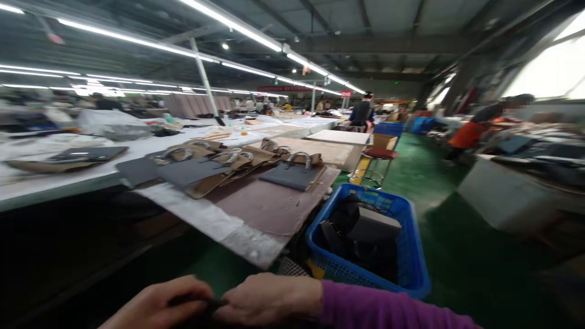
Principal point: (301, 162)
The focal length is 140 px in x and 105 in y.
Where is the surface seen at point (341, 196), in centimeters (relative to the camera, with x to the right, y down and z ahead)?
(34.1, 38.1, 121.1)

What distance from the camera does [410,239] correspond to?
76.7 cm

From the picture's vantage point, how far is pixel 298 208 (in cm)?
47.5

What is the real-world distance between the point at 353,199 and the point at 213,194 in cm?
104.3

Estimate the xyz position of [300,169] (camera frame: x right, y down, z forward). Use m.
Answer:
(-0.002, 0.046, 0.705)

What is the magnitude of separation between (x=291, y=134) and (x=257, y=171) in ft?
4.105

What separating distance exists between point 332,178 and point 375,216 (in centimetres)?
42.3

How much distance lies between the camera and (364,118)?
2.773 m

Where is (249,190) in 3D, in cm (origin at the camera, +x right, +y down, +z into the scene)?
(-20.7, 14.7, 56.6)

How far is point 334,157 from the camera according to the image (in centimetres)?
92.5

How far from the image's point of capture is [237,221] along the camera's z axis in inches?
16.60

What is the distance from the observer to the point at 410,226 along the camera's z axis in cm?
84.0

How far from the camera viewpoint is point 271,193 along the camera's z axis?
1.803 ft

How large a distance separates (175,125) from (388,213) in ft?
8.443

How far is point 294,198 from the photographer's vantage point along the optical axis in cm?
52.7

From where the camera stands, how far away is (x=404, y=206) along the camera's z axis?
0.996m

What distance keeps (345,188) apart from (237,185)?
874 mm
